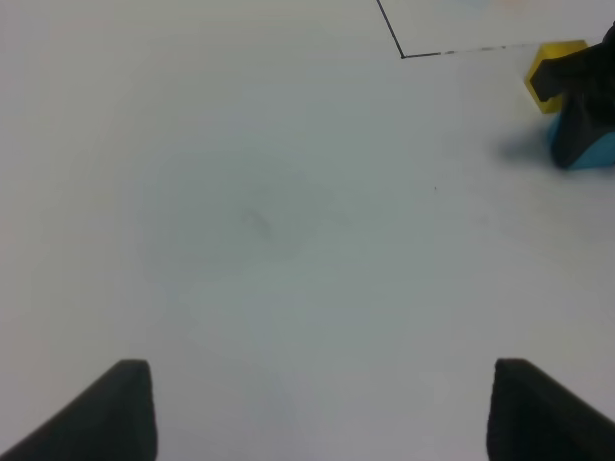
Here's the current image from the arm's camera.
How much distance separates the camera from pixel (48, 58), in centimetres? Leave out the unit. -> 50
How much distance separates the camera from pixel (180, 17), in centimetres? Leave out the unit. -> 53
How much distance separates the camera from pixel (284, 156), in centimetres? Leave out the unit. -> 45
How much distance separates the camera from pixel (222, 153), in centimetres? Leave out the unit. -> 45
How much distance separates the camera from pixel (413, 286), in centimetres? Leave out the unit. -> 39
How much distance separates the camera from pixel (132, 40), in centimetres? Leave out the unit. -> 51
